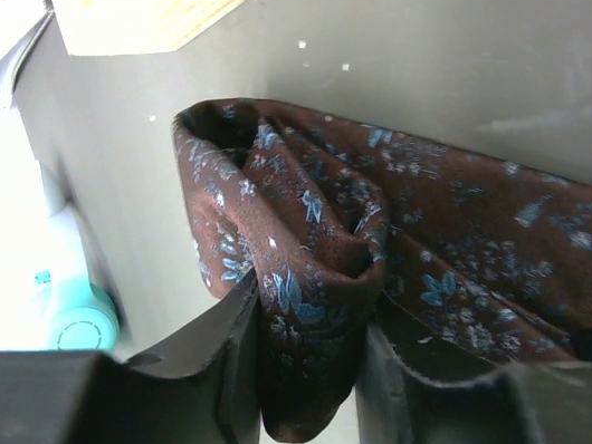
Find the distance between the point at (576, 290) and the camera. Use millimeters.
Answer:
104mm
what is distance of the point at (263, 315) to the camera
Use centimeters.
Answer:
10cm
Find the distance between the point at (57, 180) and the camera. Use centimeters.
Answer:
44cm
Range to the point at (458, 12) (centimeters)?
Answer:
11cm
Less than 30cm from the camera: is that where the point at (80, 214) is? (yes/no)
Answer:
No
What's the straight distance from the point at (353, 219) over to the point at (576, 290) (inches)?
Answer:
2in
